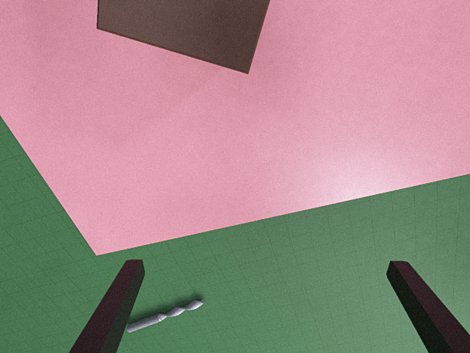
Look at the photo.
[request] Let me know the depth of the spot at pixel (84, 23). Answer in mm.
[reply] 151
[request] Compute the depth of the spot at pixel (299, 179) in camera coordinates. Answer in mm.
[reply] 199
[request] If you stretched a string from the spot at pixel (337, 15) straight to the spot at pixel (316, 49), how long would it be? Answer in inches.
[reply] 0.7
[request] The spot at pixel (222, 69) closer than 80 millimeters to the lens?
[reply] nope
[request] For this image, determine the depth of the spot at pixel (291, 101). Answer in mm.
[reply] 173
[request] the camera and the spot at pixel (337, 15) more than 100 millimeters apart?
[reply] yep
